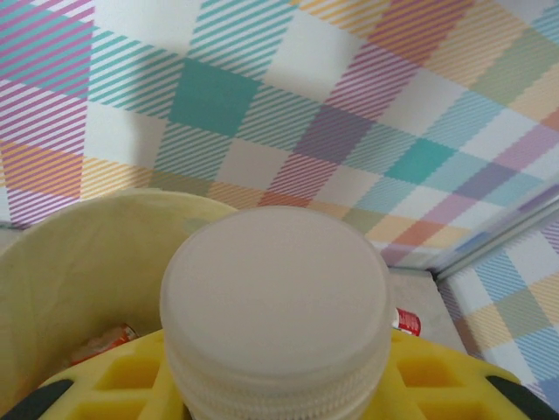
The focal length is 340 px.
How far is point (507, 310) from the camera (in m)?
0.781
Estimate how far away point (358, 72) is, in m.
0.405
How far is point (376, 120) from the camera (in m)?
0.470
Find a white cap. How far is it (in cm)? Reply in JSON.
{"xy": [276, 304], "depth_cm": 5.7}
